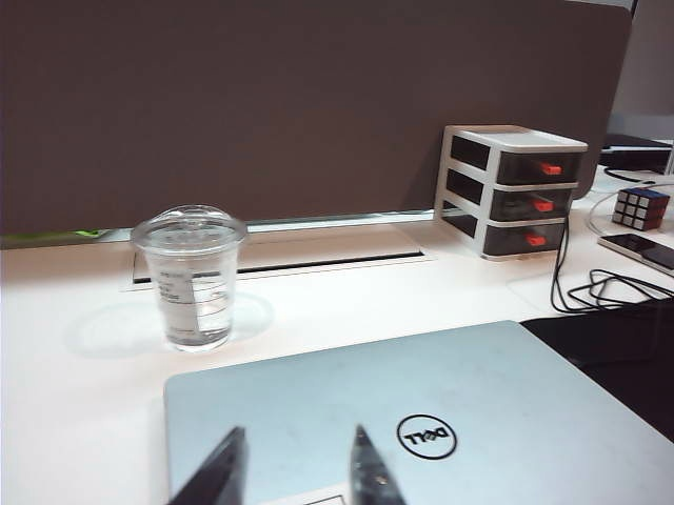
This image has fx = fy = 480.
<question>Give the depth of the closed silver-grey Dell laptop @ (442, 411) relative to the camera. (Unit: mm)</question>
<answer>It's about 340 mm away.</answer>
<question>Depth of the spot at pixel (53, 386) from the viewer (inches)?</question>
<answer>Looks like 14.6 in.</answer>
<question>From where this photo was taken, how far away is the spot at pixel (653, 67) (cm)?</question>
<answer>111.9 cm, roughly.</answer>
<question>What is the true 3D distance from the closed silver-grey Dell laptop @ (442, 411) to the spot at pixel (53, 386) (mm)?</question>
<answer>roughly 297 mm</answer>
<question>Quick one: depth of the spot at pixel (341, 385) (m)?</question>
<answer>0.360 m or so.</answer>
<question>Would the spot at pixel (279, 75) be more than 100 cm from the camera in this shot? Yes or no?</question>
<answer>no</answer>
